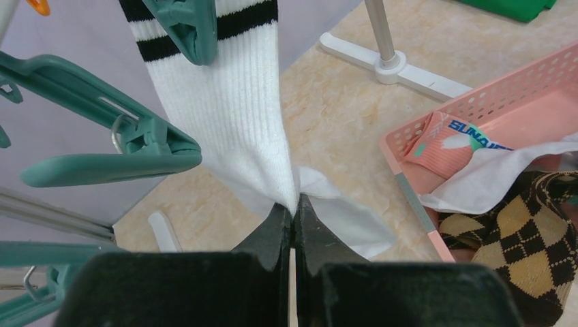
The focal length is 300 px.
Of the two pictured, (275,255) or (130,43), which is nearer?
(275,255)

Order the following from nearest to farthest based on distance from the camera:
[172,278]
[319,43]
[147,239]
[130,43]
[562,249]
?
1. [172,278]
2. [562,249]
3. [130,43]
4. [147,239]
5. [319,43]

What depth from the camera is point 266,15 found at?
0.118 metres

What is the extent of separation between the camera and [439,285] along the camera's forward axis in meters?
0.031

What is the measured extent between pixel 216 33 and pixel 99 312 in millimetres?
114

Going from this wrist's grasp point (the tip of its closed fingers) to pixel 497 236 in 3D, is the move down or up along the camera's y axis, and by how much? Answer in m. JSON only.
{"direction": "down", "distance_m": 0.058}

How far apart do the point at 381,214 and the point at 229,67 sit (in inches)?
14.32

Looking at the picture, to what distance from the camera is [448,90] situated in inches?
18.19

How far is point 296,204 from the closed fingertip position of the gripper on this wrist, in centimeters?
2.4

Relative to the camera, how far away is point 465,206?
0.346 m

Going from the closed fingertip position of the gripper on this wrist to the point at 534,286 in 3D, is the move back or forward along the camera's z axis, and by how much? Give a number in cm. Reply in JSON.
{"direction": "forward", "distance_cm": 11.0}

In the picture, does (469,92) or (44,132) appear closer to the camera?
(469,92)

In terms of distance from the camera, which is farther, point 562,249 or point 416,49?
point 416,49

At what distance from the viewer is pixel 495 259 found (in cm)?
28.4

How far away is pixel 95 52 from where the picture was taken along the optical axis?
482 millimetres

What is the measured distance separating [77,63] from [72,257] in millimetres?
512

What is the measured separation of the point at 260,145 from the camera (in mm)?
131

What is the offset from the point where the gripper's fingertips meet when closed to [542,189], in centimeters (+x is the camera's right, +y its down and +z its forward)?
(23.3, 0.5, 12.3)

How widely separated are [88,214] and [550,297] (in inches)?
30.64

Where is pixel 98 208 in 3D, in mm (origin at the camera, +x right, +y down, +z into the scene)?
(-433, 99, 647)

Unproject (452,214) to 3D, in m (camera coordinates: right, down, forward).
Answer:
(0.194, 0.063, 0.357)

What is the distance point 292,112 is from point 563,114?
423mm

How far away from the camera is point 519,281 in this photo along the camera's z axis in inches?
10.43

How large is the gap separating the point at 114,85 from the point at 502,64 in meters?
0.659

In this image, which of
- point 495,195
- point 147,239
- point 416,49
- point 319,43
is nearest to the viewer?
point 495,195

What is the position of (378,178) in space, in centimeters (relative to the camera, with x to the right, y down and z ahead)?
(13.3, 2.3, 46.2)

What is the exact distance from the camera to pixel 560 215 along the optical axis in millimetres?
266
